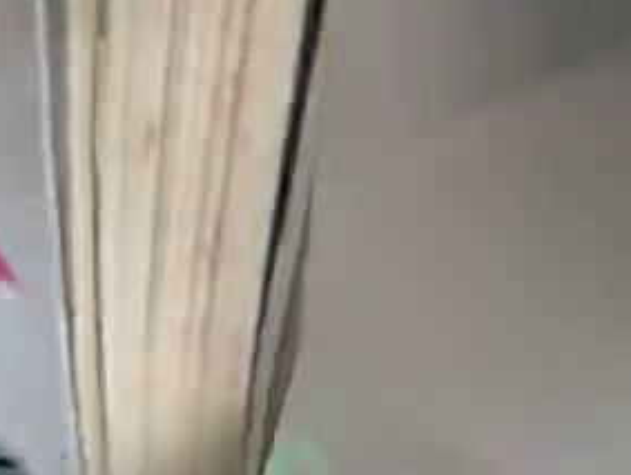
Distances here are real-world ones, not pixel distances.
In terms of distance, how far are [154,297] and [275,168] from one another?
0.016 m

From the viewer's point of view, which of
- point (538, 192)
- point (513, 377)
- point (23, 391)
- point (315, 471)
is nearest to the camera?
point (538, 192)

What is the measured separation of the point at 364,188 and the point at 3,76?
39.2 cm

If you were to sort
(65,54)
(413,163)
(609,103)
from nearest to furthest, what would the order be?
1. (65,54)
2. (609,103)
3. (413,163)

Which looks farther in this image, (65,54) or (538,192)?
(538,192)

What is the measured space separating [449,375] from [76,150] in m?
0.636

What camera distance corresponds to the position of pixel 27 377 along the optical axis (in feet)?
4.356

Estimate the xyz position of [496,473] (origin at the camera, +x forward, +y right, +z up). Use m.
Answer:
(0.736, 0.151, -0.198)

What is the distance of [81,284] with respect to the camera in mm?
76

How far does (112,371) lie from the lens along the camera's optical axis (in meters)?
0.079

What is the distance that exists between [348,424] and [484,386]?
0.668 feet

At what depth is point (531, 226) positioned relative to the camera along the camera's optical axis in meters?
0.532

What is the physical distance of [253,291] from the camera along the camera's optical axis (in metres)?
0.080

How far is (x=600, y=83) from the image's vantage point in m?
0.443

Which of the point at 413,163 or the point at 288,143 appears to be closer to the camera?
the point at 288,143

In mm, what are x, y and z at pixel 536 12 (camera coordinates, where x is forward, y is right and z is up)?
(437, 111, 114)

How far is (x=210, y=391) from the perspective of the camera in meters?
0.082

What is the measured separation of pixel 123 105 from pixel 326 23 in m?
0.467

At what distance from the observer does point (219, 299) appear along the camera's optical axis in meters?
0.079

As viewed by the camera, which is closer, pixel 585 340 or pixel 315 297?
pixel 585 340

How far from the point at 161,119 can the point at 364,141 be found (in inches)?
19.78

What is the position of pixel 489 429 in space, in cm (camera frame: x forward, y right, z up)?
(69.9, 13.8, -15.3)

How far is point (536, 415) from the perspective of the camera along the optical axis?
0.653 m
